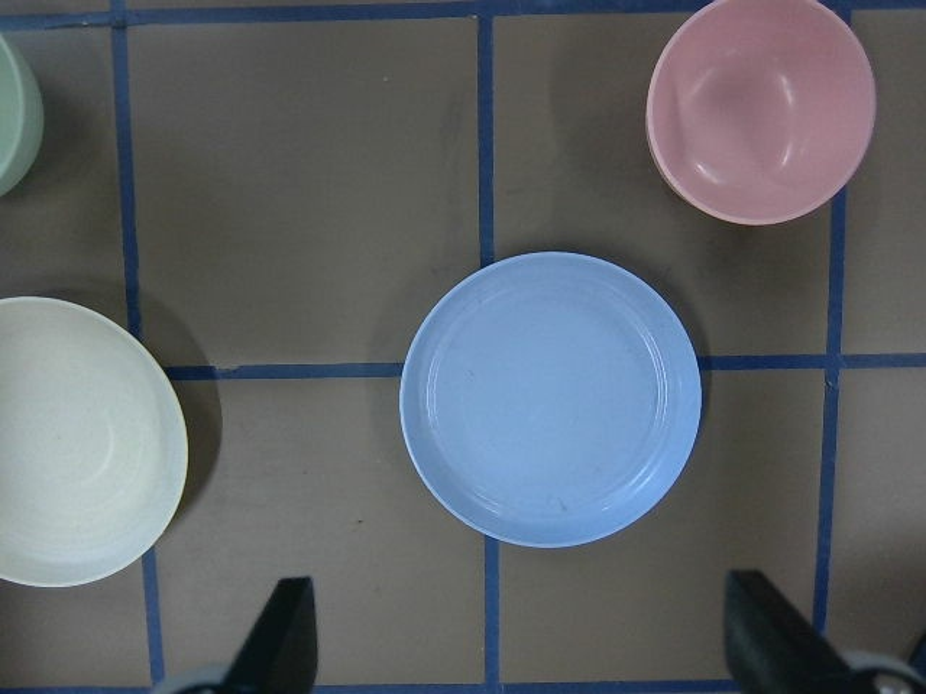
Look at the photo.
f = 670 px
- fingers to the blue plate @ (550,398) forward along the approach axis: 31.1 cm
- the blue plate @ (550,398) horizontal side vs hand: right
